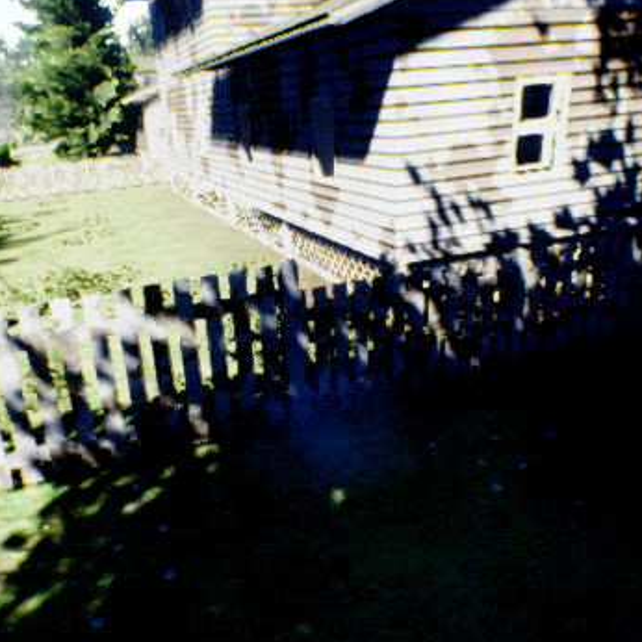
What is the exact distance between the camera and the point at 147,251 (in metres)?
16.0

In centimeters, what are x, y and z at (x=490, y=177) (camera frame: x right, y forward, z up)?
(264, 982, 229)

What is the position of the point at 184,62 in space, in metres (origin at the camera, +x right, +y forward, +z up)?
(-4.86, 20.38, 9.05)

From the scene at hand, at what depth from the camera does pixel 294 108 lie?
12195 millimetres

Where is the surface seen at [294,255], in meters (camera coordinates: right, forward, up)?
(-0.71, 14.01, 1.54)

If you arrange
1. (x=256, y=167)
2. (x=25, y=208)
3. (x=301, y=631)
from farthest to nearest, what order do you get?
(x=25, y=208) > (x=256, y=167) > (x=301, y=631)

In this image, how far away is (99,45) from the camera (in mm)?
42654

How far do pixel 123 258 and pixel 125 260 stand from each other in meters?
0.26

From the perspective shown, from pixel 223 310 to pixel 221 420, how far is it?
1.24m

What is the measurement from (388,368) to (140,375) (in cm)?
366

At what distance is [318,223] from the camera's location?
12.1 metres

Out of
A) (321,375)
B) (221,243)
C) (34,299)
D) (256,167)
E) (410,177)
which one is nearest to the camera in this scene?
(321,375)

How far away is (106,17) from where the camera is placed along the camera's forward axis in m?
41.1

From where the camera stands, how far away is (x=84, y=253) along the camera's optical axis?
53.1 ft

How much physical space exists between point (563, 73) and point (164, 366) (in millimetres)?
7888

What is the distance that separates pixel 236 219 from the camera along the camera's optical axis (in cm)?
1807

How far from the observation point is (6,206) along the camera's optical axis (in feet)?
86.9

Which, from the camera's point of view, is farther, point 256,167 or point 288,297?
point 256,167

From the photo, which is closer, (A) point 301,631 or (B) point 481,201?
(A) point 301,631

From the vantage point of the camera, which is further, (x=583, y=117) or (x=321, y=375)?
(x=583, y=117)

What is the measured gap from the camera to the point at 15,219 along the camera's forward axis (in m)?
22.6

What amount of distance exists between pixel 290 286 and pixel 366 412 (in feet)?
6.23

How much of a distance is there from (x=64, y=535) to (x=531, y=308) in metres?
5.97
